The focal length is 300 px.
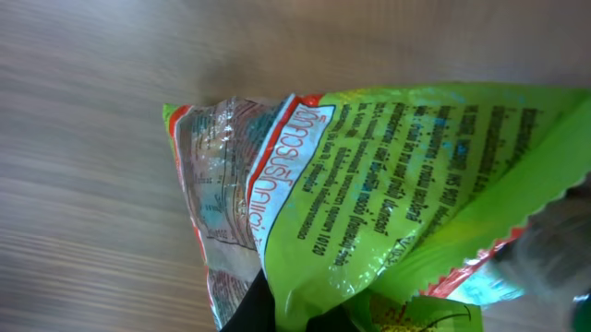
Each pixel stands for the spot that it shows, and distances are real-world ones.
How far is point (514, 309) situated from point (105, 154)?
0.32 meters

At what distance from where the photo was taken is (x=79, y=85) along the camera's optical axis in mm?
169

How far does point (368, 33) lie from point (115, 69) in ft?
0.45

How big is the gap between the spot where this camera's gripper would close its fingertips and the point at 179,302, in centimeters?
19.6

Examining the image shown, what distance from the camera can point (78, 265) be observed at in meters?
0.23

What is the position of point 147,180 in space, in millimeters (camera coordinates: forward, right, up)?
(196, -95, -10)

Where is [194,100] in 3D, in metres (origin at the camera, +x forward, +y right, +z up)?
(0.171, -0.056, 0.037)

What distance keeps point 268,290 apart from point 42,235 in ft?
0.78

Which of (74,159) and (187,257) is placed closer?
(74,159)

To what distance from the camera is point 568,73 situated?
15.7 centimetres

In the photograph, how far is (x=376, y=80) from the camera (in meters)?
0.16

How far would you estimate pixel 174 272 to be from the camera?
0.23 m

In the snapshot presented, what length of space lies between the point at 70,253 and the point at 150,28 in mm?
185

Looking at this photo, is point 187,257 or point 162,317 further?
point 162,317

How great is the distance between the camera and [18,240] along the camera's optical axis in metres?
0.22

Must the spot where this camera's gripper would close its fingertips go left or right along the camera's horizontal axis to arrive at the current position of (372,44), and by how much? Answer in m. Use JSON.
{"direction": "right", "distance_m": 0.042}

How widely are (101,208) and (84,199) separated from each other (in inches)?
0.48

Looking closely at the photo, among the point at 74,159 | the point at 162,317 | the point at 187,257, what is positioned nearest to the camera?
the point at 74,159

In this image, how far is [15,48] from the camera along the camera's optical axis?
16.2 centimetres

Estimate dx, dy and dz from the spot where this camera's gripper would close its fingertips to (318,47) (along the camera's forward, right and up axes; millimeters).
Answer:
(61, 13, 96)

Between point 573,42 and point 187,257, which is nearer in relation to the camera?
point 573,42

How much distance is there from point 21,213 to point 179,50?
0.567 feet

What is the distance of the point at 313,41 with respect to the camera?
0.15 m

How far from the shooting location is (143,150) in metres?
0.19

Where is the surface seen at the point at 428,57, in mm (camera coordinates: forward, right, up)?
(156, 71, 56)

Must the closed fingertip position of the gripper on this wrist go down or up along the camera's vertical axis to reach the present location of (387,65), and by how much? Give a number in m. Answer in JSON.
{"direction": "up", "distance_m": 0.088}

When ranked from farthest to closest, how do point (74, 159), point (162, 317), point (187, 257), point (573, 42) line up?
point (162, 317)
point (187, 257)
point (74, 159)
point (573, 42)
